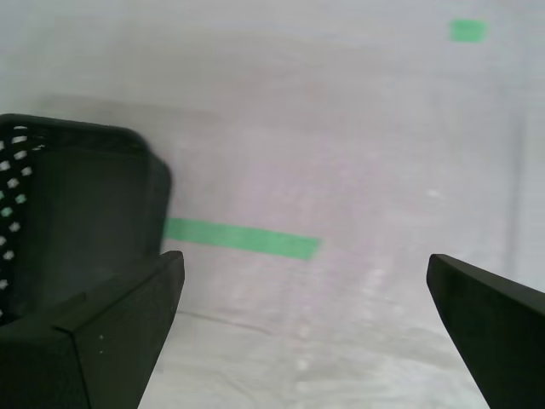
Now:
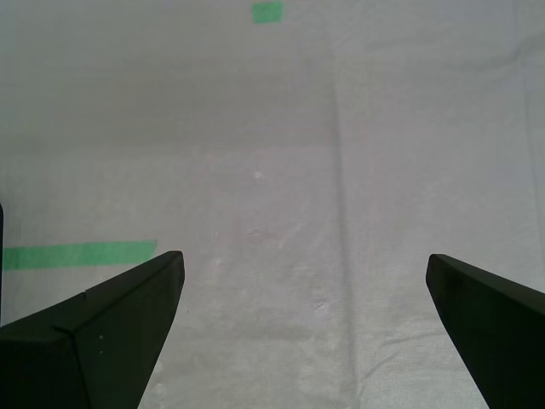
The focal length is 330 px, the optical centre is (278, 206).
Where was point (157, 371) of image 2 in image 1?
[300, 369]
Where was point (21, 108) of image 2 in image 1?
[207, 84]
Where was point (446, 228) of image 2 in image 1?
out of view
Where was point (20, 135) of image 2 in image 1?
[201, 110]
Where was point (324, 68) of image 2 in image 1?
[516, 99]
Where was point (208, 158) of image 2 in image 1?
[384, 167]
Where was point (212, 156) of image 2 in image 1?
[388, 166]
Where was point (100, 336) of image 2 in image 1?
on the gripper
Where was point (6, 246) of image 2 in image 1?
[172, 216]
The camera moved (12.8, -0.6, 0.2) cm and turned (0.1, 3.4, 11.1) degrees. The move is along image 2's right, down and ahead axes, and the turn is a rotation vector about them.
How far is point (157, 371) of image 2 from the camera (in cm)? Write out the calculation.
In image 1: (300, 369)
Lens distortion: small
Corrected for the turn = (300, 369) rotated by (-0.1, -3.4, -11.1) degrees = (311, 364)
Shift in x = 311 − 157 = 154 px
Pixels from centre = 311 − 278 = 33 px
Depth = (focal length × move right − pixels from centre × move ahead) / shift = (330 × 12.8 − 33 × 0.2) / 154 = (4224 − 6.6) / 154 = 4217.4 / 154 = 27.4 cm
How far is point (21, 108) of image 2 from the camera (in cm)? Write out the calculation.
In image 1: (207, 84)
Lens distortion: small
Corrected for the turn = (207, 84) rotated by (-0.1, -3.4, -11.1) degrees = (164, 101)
Shift in x = 164 − 21 = 143 px
Pixels from centre = 164 − 278 = -114 px
Depth = (focal length × move right − pixels from centre × move ahead) / shift = (330 × 12.8 − (-114) × 0.2) / 143 = (4224 − (-22.8)) / 143 = 4246.8 / 143 = 29.7 cm
